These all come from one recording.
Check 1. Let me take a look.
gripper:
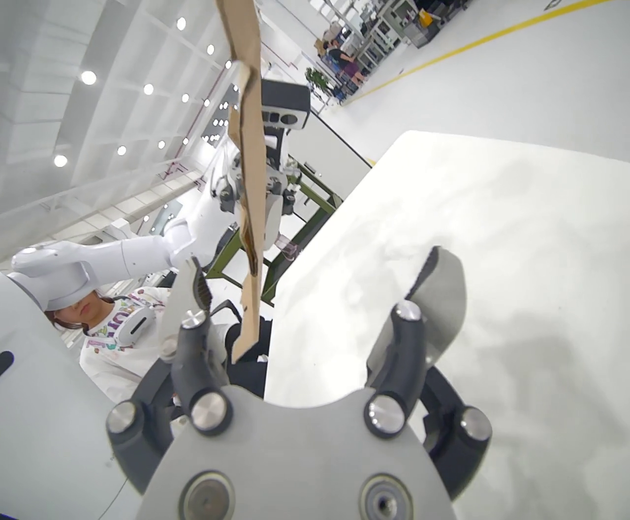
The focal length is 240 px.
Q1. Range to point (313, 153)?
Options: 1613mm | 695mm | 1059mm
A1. 1613mm

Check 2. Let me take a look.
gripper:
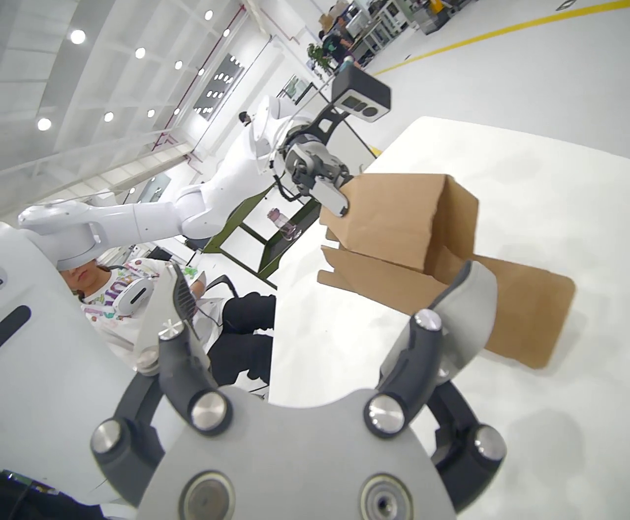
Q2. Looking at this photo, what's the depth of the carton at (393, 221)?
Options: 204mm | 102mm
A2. 204mm

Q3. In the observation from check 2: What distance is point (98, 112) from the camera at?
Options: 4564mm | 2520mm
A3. 4564mm

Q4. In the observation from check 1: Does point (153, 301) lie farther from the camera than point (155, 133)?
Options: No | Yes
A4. No

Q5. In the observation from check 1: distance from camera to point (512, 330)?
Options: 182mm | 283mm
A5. 182mm

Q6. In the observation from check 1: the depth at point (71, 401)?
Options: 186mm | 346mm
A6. 346mm

